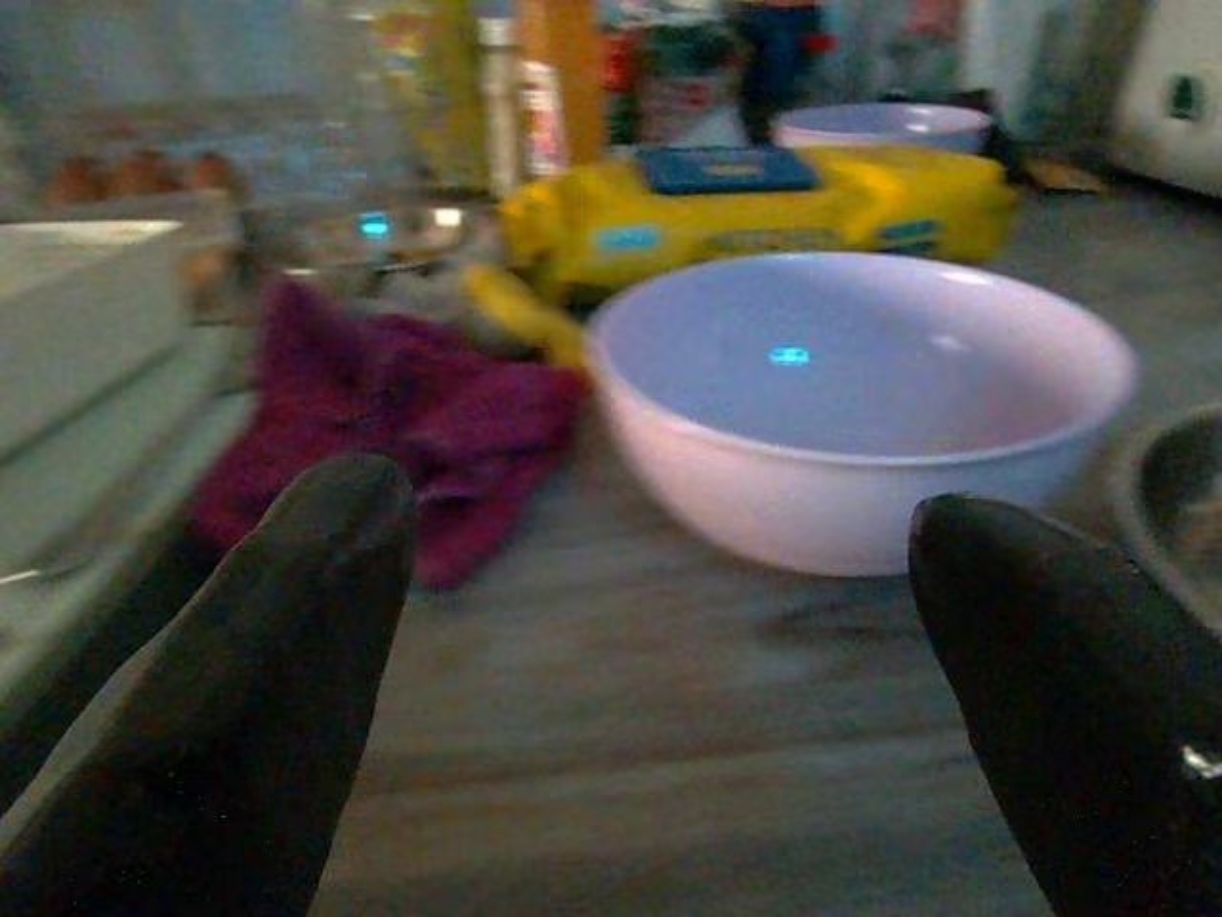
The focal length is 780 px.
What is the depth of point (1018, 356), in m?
0.219
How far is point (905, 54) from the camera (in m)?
0.579
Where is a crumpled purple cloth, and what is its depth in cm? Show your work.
Pixel: (384, 430)
Opposite edges: (254, 414), (529, 497)
Size in pixels = √((529 - 254)² + (497 - 414)²) = 287 px
True size ≈ 9.3 cm
Distance from the camera = focal length × true size / size in pixels = 780 × 9.3 / 287 = 25.3 cm
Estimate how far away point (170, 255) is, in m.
0.314
